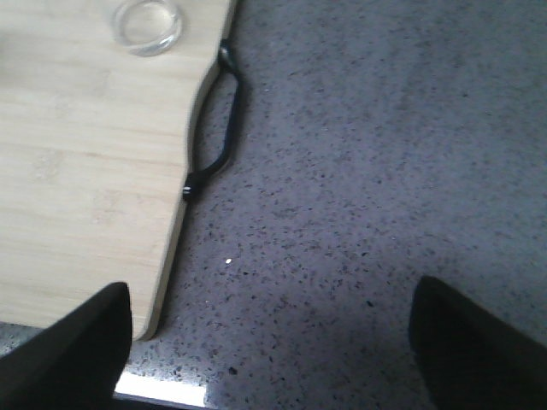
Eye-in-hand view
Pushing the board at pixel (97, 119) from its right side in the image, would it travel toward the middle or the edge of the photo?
the edge

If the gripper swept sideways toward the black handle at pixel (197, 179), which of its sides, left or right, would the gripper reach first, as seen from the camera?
right

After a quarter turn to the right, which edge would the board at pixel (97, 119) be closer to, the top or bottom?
top

